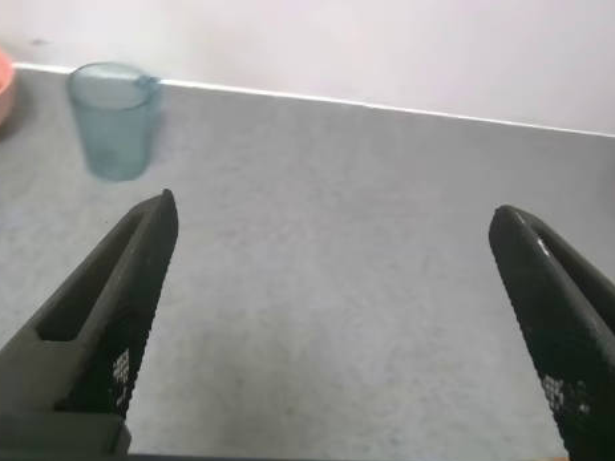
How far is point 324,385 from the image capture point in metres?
0.409

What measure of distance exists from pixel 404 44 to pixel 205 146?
338 millimetres

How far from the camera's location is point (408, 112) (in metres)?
0.753

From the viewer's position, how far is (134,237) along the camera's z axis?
98mm

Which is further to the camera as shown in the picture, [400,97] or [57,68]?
[400,97]

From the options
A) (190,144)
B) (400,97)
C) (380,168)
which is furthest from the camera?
(400,97)

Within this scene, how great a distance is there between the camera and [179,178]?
0.523 m

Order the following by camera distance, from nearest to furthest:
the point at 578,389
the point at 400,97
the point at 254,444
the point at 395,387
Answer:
the point at 578,389
the point at 254,444
the point at 395,387
the point at 400,97

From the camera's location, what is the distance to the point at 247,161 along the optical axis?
0.573 meters

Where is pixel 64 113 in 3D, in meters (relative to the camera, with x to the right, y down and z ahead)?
(-0.311, -0.149, 0.541)

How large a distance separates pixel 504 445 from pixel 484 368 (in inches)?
3.03

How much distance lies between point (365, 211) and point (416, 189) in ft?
0.343

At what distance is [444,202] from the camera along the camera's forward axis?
0.625 metres

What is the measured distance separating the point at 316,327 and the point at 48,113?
0.428 m

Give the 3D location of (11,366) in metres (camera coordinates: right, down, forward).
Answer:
(-0.048, 0.022, 0.068)

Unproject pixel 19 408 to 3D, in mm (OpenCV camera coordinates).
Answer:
(-43, 26, 62)

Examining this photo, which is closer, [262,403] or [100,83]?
[262,403]

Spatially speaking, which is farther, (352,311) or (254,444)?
(352,311)

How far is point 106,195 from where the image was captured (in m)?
0.480

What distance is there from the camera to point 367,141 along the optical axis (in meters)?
0.670

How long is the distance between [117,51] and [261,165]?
254mm

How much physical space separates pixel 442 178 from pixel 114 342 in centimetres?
63.6

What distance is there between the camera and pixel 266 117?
0.641 metres
